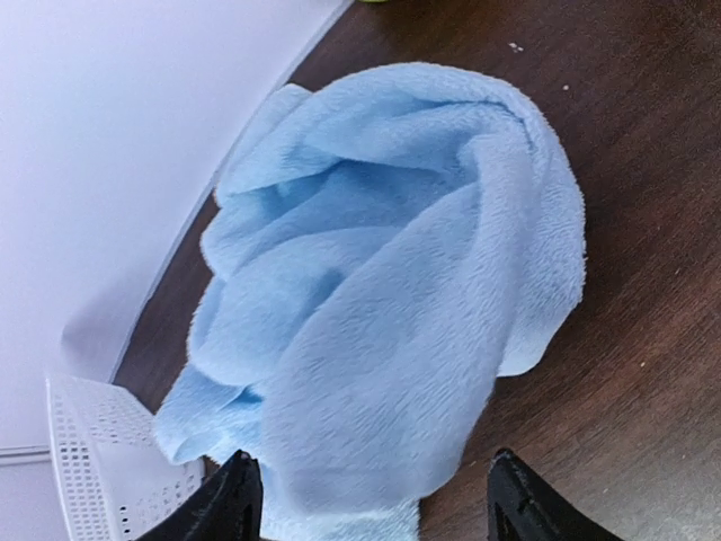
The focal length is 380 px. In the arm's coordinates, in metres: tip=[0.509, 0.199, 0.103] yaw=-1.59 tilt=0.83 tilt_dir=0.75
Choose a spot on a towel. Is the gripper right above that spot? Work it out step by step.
Towel: pixel (394, 247)
Where the gripper would land: (392, 462)
Error right in the picture ≈ -0.003 m
Error up in the picture ≈ 0.064 m
Picture right, in the arm's axes = (cos(yaw), sin(yaw)) = (cos(-1.59), sin(-1.59)) = (-0.019, -1.000)
Picture up, in the arm's axes = (-sin(yaw), cos(yaw)) = (1.000, -0.019)
Move = error right × picture right + error up × picture up = -0.003 × (-0.019, -1.000) + 0.064 × (1.000, -0.019) = (0.064, 0.002) m
New position = tip + move = (0.509, 0.199) + (0.064, 0.002) = (0.573, 0.201) m
Length of the move = √(0.064² + 0.002²) = 0.064 m
Lined up (within 0.02 m)? 0.064 ≥ 0.02, so no
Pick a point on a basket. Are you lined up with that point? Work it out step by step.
Basket: pixel (118, 487)
Where the gripper would land: (392, 462)
Error right in the picture ≈ -0.205 m
Error up in the picture ≈ -0.075 m
Picture right, in the arm's axes = (cos(yaw), sin(yaw)) = (cos(-1.59), sin(-1.59)) = (-0.019, -1.000)
Picture up, in the arm's axes = (-sin(yaw), cos(yaw)) = (1.000, -0.019)
Move = error right × picture right + error up × picture up = -0.205 × (-0.019, -1.000) + (-0.075) × (1.000, -0.019) = (-0.071, 0.206) m
New position = tip + move = (0.509, 0.199) + (-0.071, 0.206) = (0.438, 0.405) m
Length of the move = √((-0.071)² + 0.206²) = 0.218 m
Lined up (within 0.02 m)? 0.218 ≥ 0.02, so no
